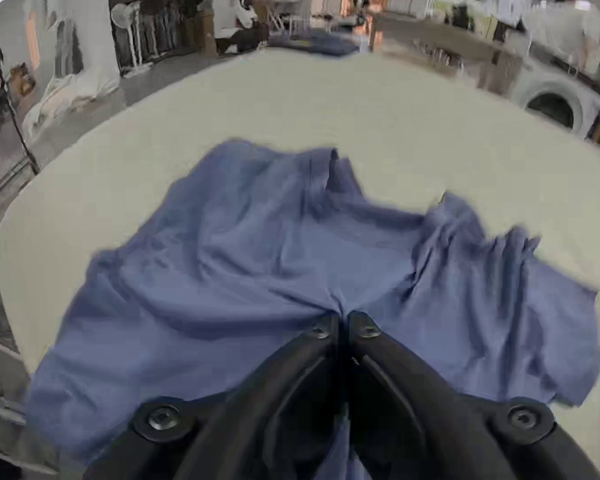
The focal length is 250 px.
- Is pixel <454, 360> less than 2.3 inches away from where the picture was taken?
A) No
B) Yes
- A) No
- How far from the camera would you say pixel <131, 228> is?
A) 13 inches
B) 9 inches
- B) 9 inches
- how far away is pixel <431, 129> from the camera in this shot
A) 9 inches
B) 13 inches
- B) 13 inches
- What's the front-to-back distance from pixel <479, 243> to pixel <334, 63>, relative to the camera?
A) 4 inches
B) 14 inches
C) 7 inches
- B) 14 inches
